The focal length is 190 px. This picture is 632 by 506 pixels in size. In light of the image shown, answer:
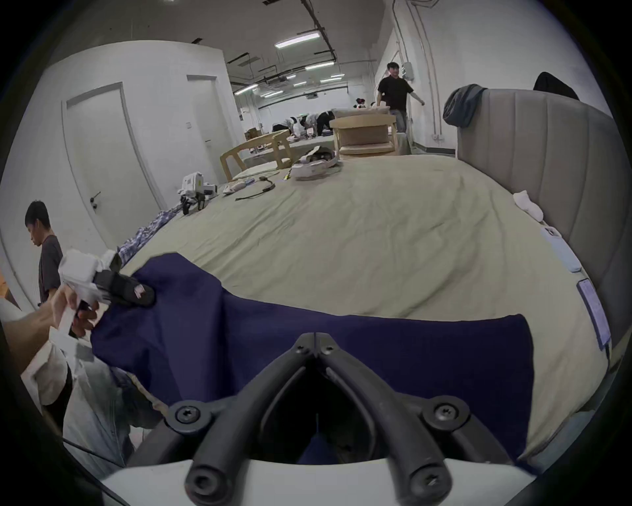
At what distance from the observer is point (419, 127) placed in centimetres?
280.7

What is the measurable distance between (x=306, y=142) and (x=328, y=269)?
2.114 m

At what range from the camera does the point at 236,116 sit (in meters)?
2.915

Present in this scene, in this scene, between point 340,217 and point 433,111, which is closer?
point 340,217

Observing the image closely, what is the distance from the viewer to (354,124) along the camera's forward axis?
1145 mm

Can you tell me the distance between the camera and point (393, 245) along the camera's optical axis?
1.036 feet

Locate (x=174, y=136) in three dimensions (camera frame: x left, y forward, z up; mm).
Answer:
(1935, 1738, 1592)

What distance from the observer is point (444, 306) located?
20.4 cm

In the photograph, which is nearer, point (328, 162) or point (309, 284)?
point (309, 284)

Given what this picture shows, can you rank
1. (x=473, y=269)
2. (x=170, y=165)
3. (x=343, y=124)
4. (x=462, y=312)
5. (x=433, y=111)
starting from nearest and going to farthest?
(x=462, y=312) → (x=473, y=269) → (x=343, y=124) → (x=170, y=165) → (x=433, y=111)

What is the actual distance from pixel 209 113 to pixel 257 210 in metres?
3.309

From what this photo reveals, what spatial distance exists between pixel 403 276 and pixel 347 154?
1487mm

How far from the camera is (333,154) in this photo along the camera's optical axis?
0.790 meters

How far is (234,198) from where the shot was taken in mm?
762

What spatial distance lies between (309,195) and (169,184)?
7.738ft

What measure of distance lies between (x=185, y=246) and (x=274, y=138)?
40.88 inches

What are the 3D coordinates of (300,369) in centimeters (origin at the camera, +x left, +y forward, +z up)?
(0.7, 7.4, -5.2)

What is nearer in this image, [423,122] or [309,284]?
[309,284]

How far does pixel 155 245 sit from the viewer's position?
0.599m

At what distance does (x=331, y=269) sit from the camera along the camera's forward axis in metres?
0.302

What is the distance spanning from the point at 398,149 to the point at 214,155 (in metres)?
2.845

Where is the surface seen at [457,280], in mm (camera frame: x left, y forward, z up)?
(-211, 226, -40)

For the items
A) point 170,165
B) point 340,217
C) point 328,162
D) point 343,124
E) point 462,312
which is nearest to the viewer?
point 462,312
